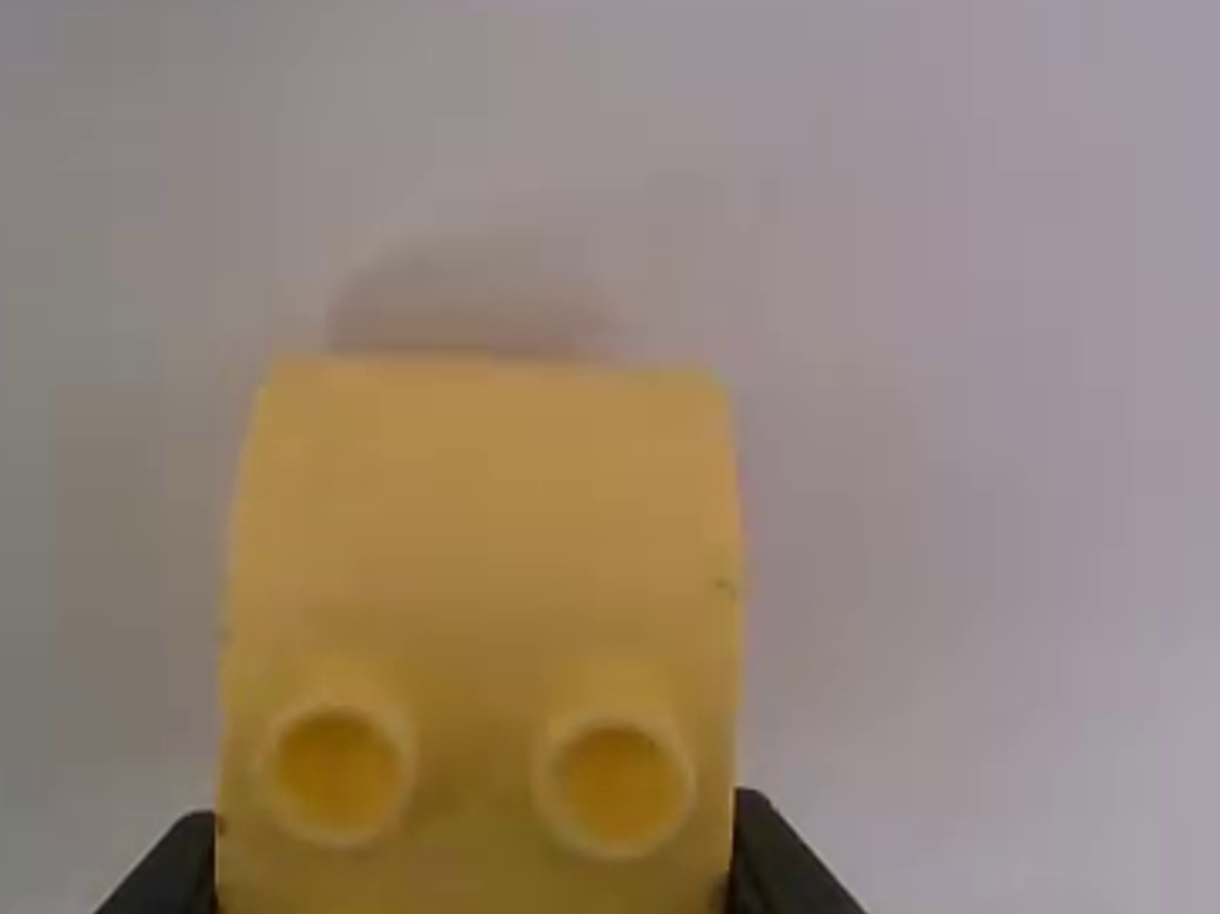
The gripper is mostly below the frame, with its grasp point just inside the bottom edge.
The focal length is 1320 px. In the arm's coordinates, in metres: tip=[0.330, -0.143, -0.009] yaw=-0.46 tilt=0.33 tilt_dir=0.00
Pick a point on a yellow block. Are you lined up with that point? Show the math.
Yellow block: at (482, 556)
Where the gripper would land: (469, 875)
Gap right in the picture: about -0.002 m
Gap up in the picture: about 0.028 m
Picture right, in the arm's axes = (cos(yaw), sin(yaw)) = (cos(-0.46), sin(-0.46)) = (0.896, -0.444)
Picture up, in the arm's axes = (-sin(yaw), cos(yaw)) = (0.444, 0.896)
Move = gap right * picture right + gap up * picture up = -0.002 * (0.896, -0.444) + 0.028 * (0.444, 0.896) = (0.011, 0.026) m
New position = tip + move = (0.330, -0.143) + (0.011, 0.026) = (0.341, -0.117) m
Distance to move = sqrt(0.011^2 + 0.026^2) = 0.028 m
Lined up (within 0.02 m)? 0.028 >= 0.02, so no
